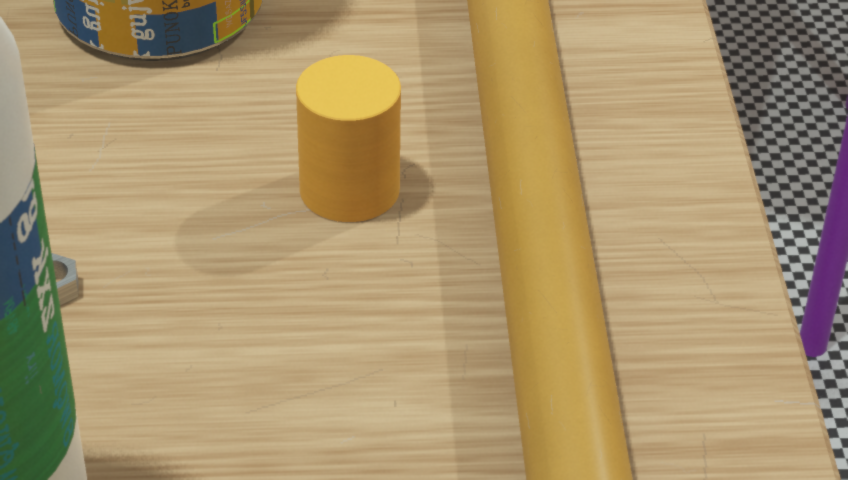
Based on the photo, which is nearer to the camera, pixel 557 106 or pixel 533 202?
pixel 533 202

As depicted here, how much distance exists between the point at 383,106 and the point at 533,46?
6.2 centimetres

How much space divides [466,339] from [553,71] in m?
0.093

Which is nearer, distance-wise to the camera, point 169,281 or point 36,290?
point 36,290

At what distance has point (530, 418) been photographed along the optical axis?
45.2 centimetres

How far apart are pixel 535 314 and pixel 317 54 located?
0.150 metres

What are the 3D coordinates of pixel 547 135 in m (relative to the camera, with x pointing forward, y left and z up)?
(0.520, -0.034, 0.029)

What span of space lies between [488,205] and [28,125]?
7.74 inches

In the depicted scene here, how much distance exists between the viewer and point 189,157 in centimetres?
54.9

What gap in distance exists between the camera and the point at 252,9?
588 mm

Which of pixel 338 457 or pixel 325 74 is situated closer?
pixel 338 457

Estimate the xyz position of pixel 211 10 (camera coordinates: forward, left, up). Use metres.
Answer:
(0.571, 0.064, 0.069)

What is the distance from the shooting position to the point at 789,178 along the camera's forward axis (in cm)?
199.1

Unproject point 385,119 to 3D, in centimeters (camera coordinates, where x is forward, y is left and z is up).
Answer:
(51.0, 1.0, 3.2)

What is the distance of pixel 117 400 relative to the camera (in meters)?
0.480

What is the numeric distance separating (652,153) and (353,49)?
101 mm

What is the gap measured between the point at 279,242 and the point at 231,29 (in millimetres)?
90

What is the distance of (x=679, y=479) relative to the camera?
46.4 centimetres

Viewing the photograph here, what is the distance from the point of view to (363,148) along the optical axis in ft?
1.679

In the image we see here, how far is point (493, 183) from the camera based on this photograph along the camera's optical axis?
0.519 meters

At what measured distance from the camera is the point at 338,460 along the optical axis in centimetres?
46.6

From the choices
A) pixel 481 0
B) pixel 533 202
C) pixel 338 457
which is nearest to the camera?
pixel 338 457

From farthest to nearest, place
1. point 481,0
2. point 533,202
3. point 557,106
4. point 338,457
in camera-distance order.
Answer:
point 481,0 → point 557,106 → point 533,202 → point 338,457
